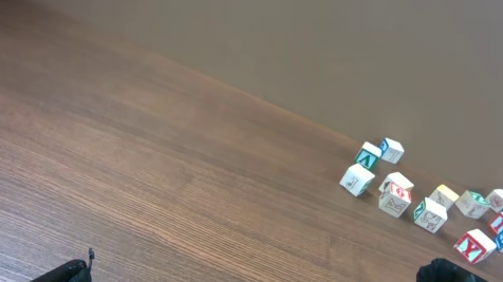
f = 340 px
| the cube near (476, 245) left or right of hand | right |
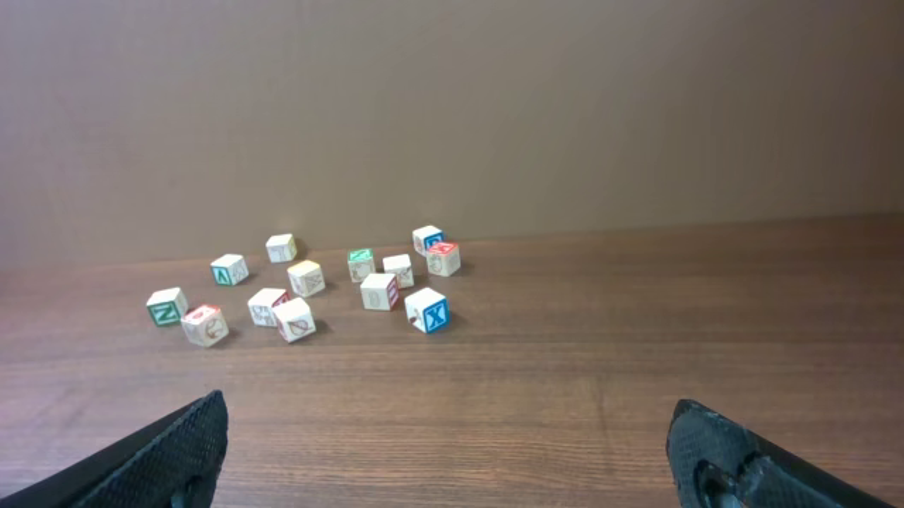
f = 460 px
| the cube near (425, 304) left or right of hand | left |
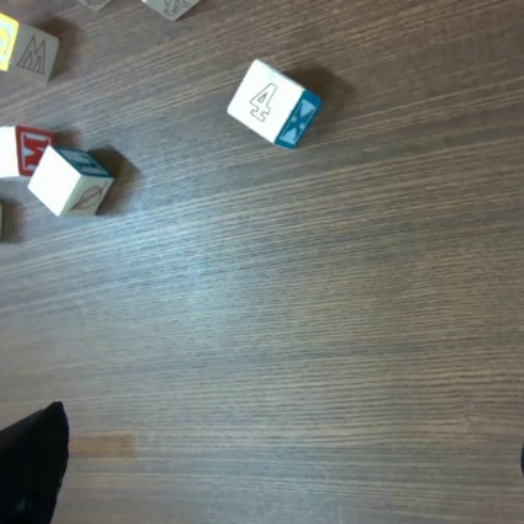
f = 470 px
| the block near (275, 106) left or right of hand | left |
